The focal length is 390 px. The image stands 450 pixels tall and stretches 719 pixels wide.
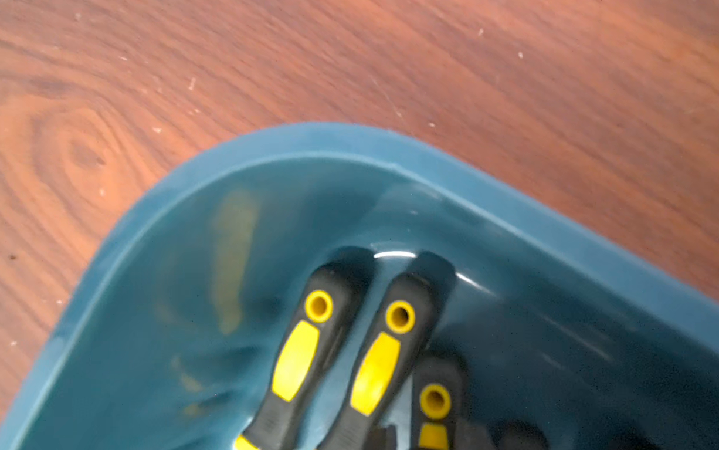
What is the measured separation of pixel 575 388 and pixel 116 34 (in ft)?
0.690

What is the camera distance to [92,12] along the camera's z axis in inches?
7.10

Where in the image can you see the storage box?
[255, 140]

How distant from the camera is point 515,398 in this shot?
0.366 ft

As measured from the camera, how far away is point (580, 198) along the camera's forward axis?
0.114 m

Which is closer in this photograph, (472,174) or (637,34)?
(472,174)

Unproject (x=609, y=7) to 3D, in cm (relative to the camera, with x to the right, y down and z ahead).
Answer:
(8.0, -6.5, 11.8)

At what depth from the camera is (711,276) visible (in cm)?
10.2

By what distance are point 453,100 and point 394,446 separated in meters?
0.098

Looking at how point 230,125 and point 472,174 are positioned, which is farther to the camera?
point 230,125

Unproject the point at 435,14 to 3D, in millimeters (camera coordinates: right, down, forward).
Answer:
(27, -68, 135)

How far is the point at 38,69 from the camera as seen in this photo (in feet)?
0.607

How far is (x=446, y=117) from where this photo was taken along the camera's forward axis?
0.130 metres

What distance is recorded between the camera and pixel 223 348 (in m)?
0.119

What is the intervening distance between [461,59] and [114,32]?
0.144 m

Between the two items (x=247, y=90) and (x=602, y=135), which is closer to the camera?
(x=602, y=135)

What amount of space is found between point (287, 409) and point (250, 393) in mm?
20

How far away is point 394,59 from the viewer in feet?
0.451
